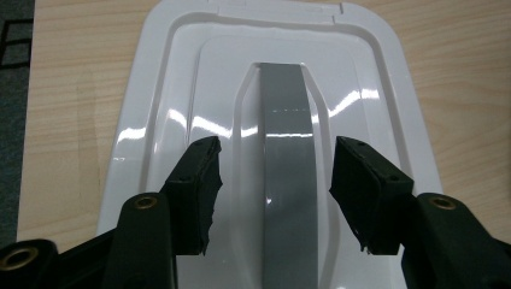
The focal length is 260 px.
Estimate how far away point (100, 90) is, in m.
0.15
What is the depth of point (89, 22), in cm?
17.1
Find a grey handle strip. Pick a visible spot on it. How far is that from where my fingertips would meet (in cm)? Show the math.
Where the fingertips would meet: at (279, 159), depth ~ 11.2 cm
Grey handle strip: at (289, 263), depth ~ 11.5 cm
Ahead = object depth - fingertip depth = 11.5 - 11.2 = 0.3 cm
Right of the fingertips ~ 0.5 cm
Down from the fingertips ~ 4.6 cm
Distance = sqrt(ahead**2 + right**2 + down**2) = sqrt(0.3**2 + 0.5**2 + 4.6**2) = 4.6 cm
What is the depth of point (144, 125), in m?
0.14
